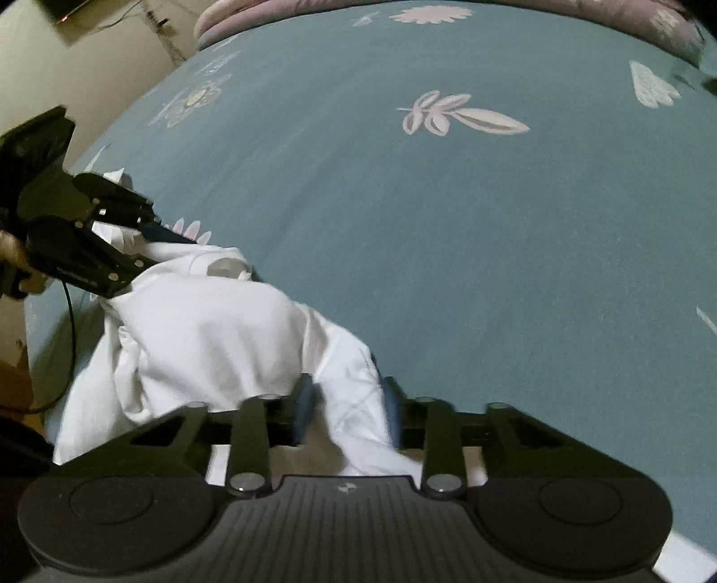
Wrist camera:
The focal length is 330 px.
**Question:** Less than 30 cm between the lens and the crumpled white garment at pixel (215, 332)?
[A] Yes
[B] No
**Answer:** [A]

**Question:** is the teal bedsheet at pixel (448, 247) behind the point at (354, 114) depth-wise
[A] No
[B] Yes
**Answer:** [A]

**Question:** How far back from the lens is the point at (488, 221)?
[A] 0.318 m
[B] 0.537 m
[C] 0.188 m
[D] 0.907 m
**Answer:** [C]

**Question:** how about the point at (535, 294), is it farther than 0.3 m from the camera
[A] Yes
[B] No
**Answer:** [B]

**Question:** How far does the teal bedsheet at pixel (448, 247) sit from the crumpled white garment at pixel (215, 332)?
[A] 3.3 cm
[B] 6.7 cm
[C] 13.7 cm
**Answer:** [C]

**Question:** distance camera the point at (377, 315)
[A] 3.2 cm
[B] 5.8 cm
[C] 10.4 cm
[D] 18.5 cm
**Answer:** [D]

